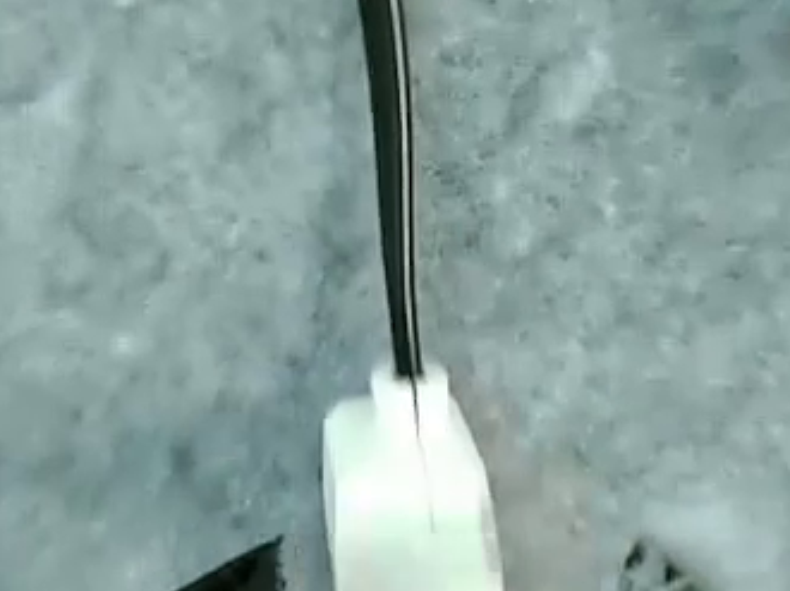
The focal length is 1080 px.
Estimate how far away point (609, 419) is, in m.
0.15
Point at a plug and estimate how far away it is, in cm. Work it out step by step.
Position in the image: (405, 477)
Endpoints: (337, 589), (500, 567)
Apparent size = √((500 - 337)² + (589 - 567)²) = 164 px
Physical size ≈ 2.0 cm
Depth = focal length × physical size / apparent size = 1080 × 2.0 / 164 = 13.2 cm
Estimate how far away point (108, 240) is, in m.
0.13
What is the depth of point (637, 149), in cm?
13.3
